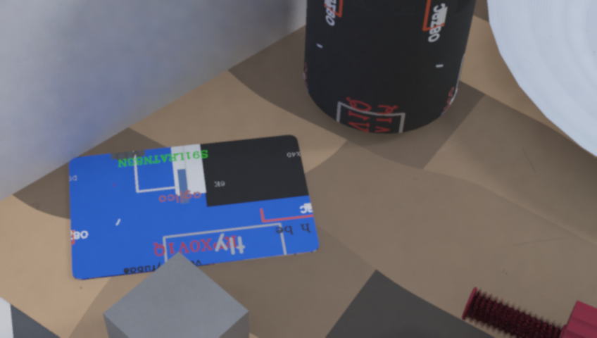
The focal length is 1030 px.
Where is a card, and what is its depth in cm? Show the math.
Pixel: (189, 206)
Endpoints: (70, 219), (307, 191)
Span in the image = √((307 - 70)² + (219 - 191)²) = 239 px
Real span ≈ 8.6 cm
Depth = focal length · real span / span in the image = 1030 · 8.6 / 239 = 37.1 cm
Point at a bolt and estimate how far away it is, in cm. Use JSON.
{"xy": [526, 324], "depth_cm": 32.6}
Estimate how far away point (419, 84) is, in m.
0.370
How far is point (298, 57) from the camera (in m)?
0.421
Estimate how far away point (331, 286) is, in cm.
35.4
